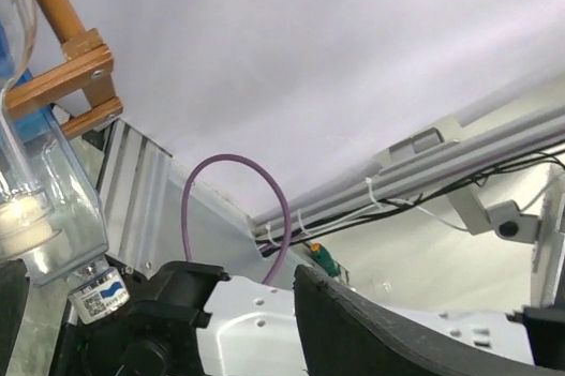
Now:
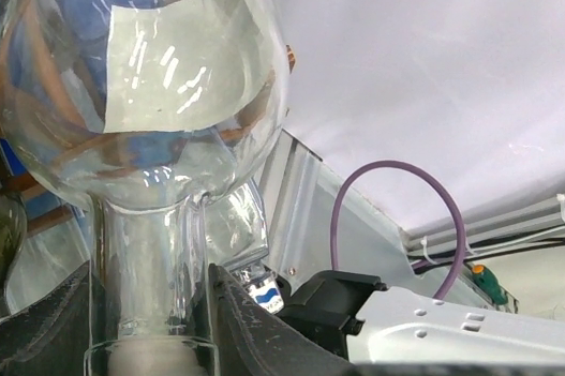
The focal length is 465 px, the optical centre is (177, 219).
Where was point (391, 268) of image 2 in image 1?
[242, 253]
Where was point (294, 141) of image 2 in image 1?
[143, 139]
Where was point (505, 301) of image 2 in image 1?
[338, 273]
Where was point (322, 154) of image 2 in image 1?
[171, 150]
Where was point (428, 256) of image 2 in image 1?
[272, 239]
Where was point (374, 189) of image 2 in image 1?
[221, 181]
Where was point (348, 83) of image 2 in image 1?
[188, 82]
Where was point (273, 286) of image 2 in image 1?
[118, 279]
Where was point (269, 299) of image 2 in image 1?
[113, 292]
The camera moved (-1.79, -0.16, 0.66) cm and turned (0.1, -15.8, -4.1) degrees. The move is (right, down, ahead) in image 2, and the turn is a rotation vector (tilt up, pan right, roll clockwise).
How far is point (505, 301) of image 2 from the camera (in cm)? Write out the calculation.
In image 1: (338, 273)
Lens distortion: small
Without the rotation = (338, 273) rotated by (-0.1, 15.8, 4.1) degrees = (496, 300)
Parallax in x = 496 - 505 = -9 px, too small to triangulate
Depth ≈ 75.6 cm
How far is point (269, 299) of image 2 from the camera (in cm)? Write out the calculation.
In image 1: (113, 292)
Lens distortion: small
Without the rotation = (113, 292) rotated by (-0.1, 15.8, 4.1) degrees = (237, 293)
Parallax in x = 237 - 269 = -32 px
Pixels from centre = 237 - 177 = 60 px
Depth = (focal length · move right - pixels from centre · move ahead) / parallax = (465 · (-1.79) - 60 · 0.66) / (-32) = (-832.35 - 39.6) / (-32) = -871.95 / (-32) = 27.2 cm
